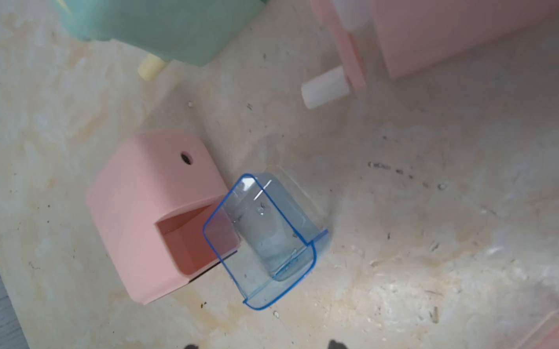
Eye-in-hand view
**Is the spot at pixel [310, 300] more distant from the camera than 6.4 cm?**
Yes

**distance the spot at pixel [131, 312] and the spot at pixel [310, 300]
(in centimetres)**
Estimated: 18.4 cm.

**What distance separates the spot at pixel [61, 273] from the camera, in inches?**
Depth: 11.0 in.

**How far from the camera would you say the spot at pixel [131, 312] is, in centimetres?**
Estimated at 23.4 cm.

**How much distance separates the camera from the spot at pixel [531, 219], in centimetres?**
It's 11.3 cm away.

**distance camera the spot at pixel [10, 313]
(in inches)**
Close to 14.9 in.

